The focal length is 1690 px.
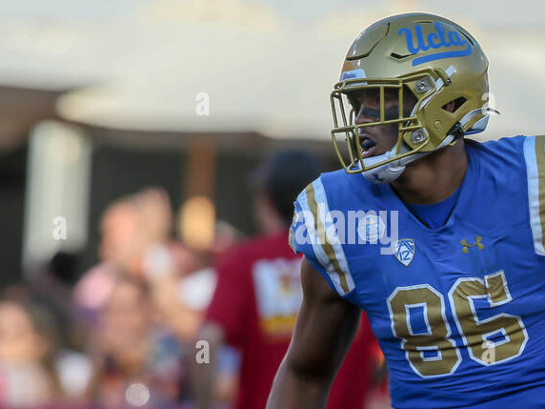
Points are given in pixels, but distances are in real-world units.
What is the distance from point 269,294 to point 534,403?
2.75m

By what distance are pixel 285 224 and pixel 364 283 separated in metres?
2.65

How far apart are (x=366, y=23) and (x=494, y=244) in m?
7.13

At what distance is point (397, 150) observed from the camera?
4.07 metres

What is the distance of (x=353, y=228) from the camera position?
13.6 feet

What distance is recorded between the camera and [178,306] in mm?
9932

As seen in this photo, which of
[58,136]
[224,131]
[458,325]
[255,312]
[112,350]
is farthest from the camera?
[58,136]

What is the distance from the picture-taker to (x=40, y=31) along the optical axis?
46.1 feet

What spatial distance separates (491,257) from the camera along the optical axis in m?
4.10

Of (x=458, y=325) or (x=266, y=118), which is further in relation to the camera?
(x=266, y=118)

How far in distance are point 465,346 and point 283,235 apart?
2771 mm

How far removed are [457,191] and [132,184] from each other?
11882 mm

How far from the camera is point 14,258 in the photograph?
54.0ft

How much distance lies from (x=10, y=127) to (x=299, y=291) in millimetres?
5139

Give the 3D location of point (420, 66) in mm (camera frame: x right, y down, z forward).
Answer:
(357, -333, 4087)

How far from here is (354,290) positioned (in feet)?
13.8

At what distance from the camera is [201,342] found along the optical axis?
6.88m

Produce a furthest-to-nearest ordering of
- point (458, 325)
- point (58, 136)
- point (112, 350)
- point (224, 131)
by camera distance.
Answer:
point (58, 136) > point (224, 131) > point (112, 350) > point (458, 325)

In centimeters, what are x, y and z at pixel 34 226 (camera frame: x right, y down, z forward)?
(-221, 21, 1587)

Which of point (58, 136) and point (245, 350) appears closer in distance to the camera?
point (245, 350)

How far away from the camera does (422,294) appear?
4119mm

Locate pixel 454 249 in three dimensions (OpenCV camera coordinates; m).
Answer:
(0.44, 0.11, 4.13)

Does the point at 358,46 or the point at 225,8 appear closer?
the point at 358,46
